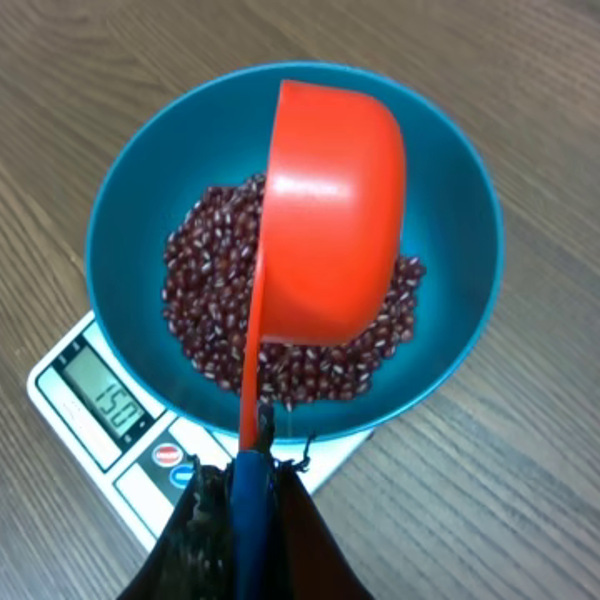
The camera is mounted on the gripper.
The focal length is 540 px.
**Question:** gap between jaw tips and the light blue bowl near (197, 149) (centimeters)? Use a full sentence.
**Answer:** The gap from the gripper tips to the light blue bowl is around 20.7cm.

**Question:** How much up or down, in end-effector terms, separates the jaws' aim from the orange scoop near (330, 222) (centimeters)? Use a full sentence.
**Answer:** On the wrist cam picture, the orange scoop is away from where the fingers aim, vertically, by 3.5cm up.

**Question:** Distance of the white scale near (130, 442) from the gripper fingertips (centimeters)? Use a full sentence.
**Answer:** The distance from the fingertips to the white scale is 20.2cm.

**Question:** How far from the camera would you say the orange scoop is (centimeters)? Use a full sentence.
**Answer:** Relative to the camera, the orange scoop sits at a depth of 12.6cm.

**Question:** The orange scoop, left or right of the fingertips, and how much (centimeters)? Use a full sentence.
**Answer:** With respect to the gripper tips, the lateral displacement of the orange scoop is 1.6cm to the right.

